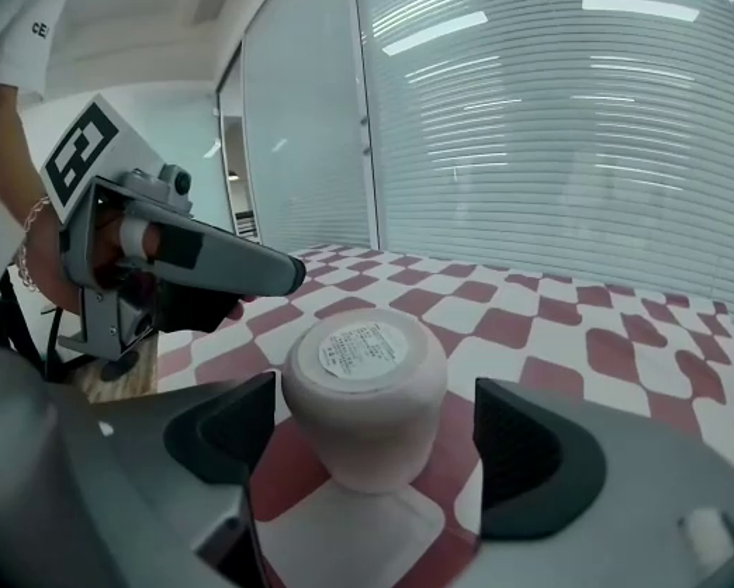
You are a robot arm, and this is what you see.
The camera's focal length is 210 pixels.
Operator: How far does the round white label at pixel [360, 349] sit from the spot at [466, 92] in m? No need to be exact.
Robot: Approximately 0.59 metres
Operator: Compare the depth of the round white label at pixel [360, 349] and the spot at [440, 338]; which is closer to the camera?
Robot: The round white label at pixel [360, 349]
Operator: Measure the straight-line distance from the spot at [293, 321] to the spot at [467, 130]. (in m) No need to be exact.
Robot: Approximately 0.55 metres
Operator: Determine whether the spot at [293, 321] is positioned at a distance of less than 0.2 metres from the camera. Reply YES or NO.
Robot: NO
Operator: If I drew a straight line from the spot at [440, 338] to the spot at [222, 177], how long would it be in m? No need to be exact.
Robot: Approximately 2.61 metres
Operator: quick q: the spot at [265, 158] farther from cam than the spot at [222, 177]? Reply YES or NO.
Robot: NO
